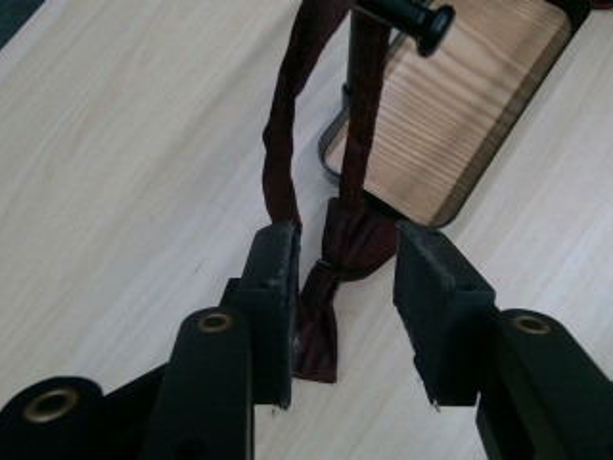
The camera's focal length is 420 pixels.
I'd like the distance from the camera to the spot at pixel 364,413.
0.263 m

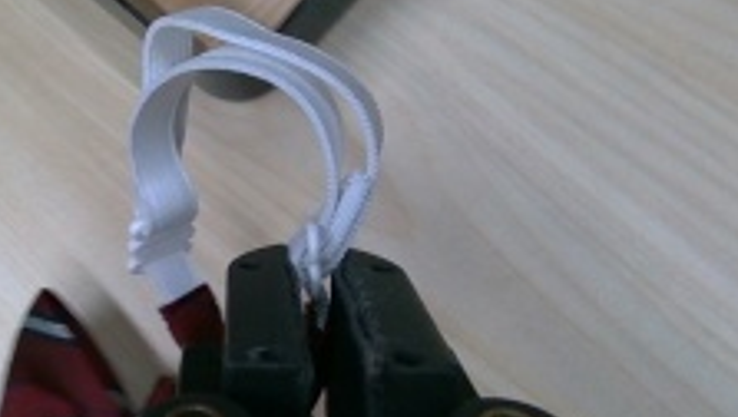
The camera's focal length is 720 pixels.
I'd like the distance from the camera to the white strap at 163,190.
0.137 m

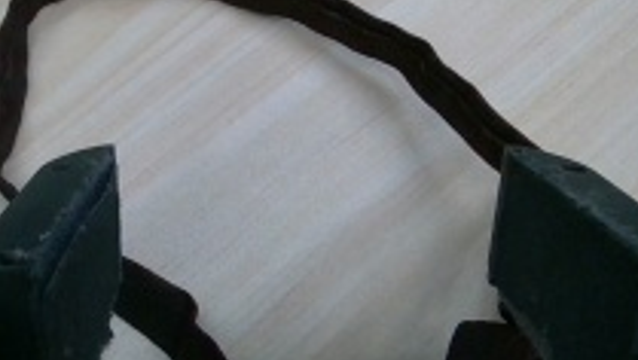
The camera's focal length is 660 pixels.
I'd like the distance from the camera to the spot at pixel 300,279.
0.157 m

